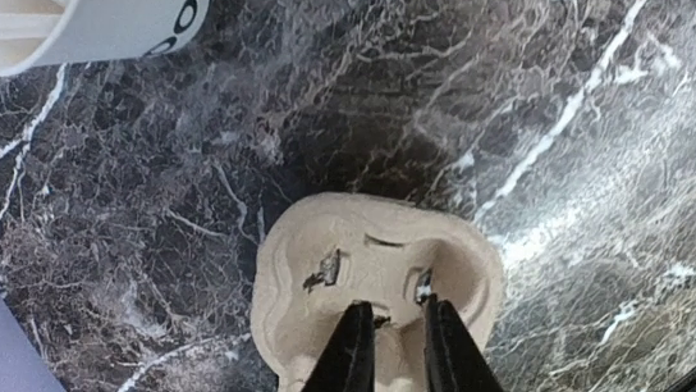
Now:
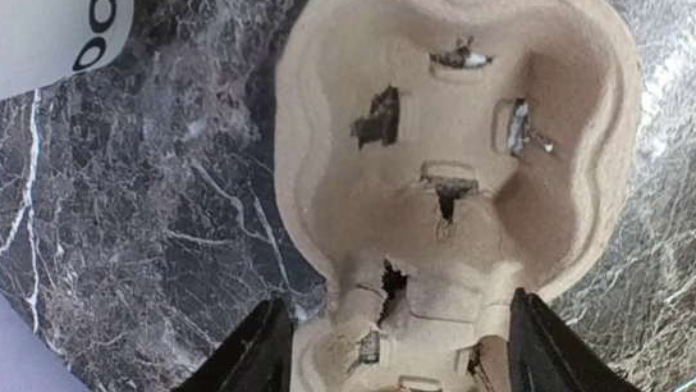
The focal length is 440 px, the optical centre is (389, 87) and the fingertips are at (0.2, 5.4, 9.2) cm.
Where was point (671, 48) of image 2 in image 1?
[607, 191]
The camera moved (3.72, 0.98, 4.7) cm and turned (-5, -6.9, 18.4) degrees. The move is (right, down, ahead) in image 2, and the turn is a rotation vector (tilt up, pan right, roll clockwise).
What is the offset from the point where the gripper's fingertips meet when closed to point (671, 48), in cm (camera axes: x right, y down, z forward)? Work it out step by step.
Same point in image 1: (607, 191)
Lens distortion: too large to triangulate
Estimated depth ≈ 14.5 cm
Right of the camera ≈ 10.8 cm
Down from the camera ≈ -1.5 cm
From the fingertips = (right, down, depth) − fingertips = (10.8, -1.5, 14.5) − (0.2, 5.4, 9.2) = (10.6, -6.9, 5.3) cm
Would closing now pinch that exact spot? no
